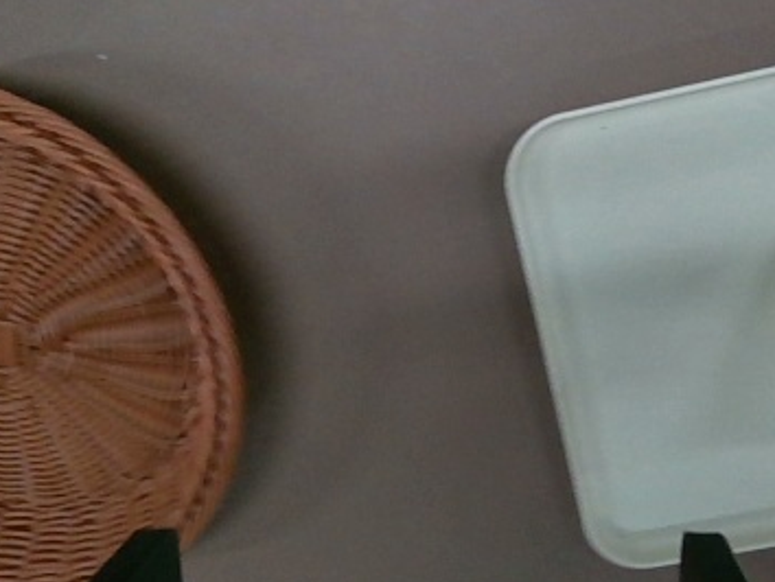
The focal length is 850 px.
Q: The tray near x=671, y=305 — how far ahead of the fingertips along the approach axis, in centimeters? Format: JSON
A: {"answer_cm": 29.0}
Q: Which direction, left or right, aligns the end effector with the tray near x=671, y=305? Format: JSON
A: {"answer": "right"}
